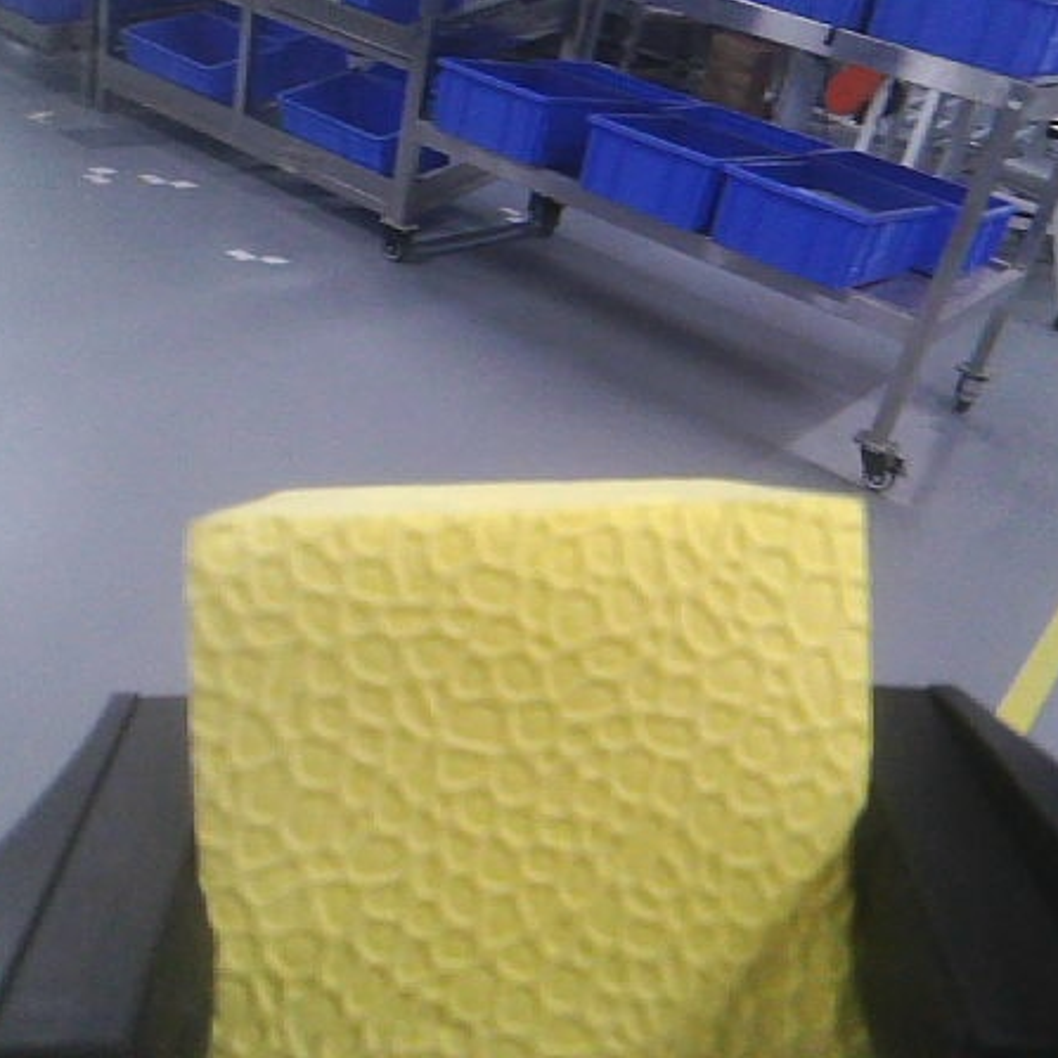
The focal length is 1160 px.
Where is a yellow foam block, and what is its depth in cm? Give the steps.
Location: (531, 739)
Edges: (197, 770), (867, 770)
Span in the image = 867 - 197 = 670 px
Real span ≈ 5.3 cm
Depth = focal length · real span / span in the image = 1160 · 5.3 / 670 = 9.2 cm
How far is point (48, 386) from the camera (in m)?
2.230
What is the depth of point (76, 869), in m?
0.083
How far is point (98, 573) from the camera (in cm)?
176.5
